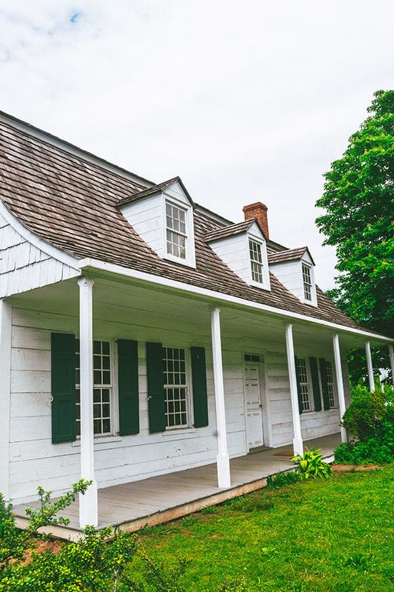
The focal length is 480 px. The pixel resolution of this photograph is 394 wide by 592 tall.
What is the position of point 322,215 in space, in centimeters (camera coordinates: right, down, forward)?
(483, -309, 1859)

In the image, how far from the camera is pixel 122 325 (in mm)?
8211

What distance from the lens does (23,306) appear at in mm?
6742

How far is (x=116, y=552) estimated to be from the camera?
2.98 metres

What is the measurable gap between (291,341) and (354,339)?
4953 mm

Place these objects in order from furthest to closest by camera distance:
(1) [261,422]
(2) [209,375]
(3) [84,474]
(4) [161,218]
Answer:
(1) [261,422], (2) [209,375], (4) [161,218], (3) [84,474]

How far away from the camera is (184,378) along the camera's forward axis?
9.60m

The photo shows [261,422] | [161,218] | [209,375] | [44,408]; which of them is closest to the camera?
[44,408]

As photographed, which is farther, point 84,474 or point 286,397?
point 286,397

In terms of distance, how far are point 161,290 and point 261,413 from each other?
669 centimetres

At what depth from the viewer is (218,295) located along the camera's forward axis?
7688 millimetres

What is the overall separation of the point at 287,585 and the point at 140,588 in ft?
5.67

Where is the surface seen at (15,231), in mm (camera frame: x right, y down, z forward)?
(-2423, -863, 6461)

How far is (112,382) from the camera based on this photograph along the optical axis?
7879 mm

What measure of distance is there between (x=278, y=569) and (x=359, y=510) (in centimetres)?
237

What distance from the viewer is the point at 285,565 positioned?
4.50 m

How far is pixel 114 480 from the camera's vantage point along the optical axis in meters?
7.60

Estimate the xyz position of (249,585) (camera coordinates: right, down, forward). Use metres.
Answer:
(0.44, 2.41, 4.04)

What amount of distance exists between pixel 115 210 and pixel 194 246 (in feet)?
5.66

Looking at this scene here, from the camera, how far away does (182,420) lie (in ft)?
30.7

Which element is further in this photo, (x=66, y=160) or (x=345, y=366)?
(x=345, y=366)

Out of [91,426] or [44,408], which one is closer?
[91,426]

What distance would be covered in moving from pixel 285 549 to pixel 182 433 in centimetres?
438
